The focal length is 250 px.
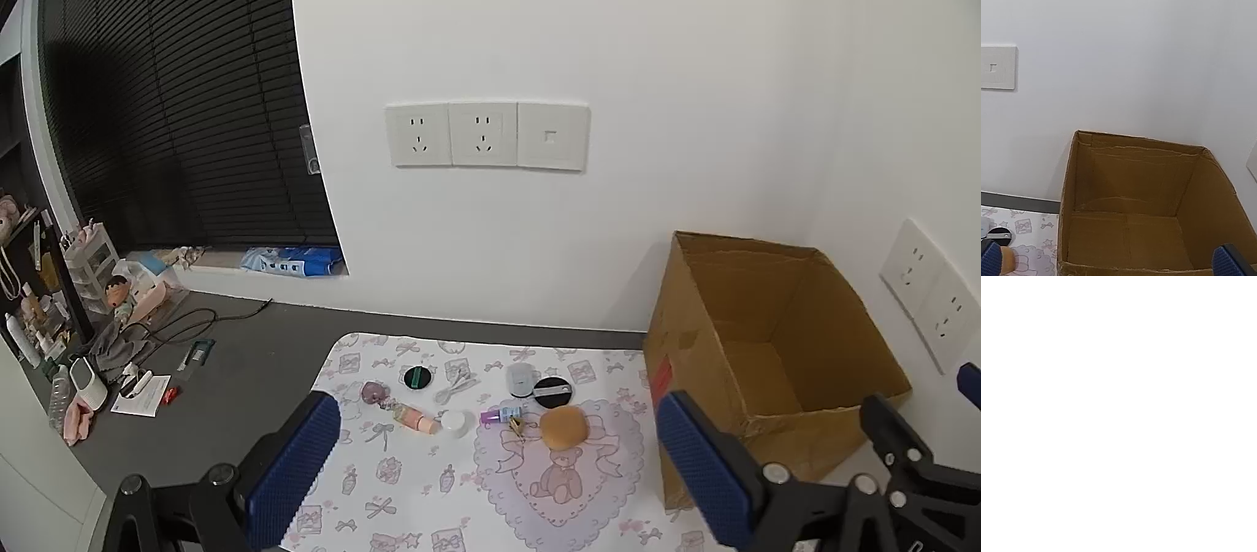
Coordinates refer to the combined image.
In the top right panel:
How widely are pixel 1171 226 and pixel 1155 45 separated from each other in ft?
1.335

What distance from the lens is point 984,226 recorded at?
48.6cm

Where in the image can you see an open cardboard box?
(1138,199)

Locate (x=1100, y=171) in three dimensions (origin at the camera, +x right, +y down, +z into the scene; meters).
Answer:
(-0.039, 0.070, 0.535)

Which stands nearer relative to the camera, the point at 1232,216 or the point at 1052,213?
the point at 1232,216

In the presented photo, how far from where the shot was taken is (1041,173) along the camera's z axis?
56.8 centimetres

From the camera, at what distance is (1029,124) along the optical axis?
0.504 meters

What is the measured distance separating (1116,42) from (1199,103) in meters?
0.203

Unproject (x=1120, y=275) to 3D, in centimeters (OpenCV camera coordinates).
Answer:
(0.3, 14.6, 24.4)

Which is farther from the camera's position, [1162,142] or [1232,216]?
[1162,142]

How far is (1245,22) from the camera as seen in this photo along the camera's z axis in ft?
1.236

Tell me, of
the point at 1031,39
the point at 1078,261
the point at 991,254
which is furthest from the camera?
the point at 1078,261

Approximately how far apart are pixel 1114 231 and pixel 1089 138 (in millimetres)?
217

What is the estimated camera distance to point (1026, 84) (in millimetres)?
461

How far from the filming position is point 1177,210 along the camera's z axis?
59.8cm

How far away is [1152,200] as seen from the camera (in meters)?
0.582

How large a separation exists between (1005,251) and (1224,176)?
44.5 centimetres

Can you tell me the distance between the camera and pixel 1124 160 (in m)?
0.523
